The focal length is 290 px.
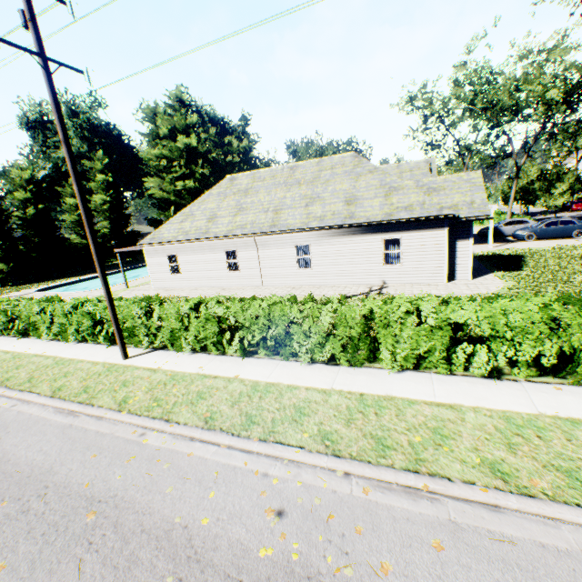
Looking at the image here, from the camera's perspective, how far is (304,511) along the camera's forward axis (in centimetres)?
427

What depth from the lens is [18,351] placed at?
11.9m

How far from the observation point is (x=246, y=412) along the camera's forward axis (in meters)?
6.46

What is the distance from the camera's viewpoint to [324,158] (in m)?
20.2

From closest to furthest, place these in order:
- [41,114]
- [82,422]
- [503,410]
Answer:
[503,410] < [82,422] < [41,114]

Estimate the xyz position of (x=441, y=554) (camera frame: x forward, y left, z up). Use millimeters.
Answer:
(3566, -1845, -3226)

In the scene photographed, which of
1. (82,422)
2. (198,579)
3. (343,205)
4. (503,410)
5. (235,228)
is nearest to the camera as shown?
(198,579)

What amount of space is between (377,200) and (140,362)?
13.8 metres

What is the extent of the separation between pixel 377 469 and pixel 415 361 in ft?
10.2

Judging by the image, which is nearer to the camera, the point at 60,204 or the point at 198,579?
the point at 198,579

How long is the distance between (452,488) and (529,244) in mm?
25710

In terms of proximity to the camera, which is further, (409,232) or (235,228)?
(235,228)

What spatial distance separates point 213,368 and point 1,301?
44.3ft

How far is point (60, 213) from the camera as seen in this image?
168ft

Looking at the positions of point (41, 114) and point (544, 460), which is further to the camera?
point (41, 114)

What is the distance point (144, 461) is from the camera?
5.56m

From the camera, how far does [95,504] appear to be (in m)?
4.77

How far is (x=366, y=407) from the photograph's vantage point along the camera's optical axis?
6.16 meters

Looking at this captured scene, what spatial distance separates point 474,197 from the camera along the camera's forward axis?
14375 millimetres

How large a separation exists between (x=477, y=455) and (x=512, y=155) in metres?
35.7

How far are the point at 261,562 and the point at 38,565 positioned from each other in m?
3.08

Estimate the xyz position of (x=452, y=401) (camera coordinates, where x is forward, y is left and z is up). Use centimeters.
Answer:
(606, -336, -230)

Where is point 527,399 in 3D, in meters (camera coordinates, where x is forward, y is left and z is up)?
(5.86, -4.77, -2.19)
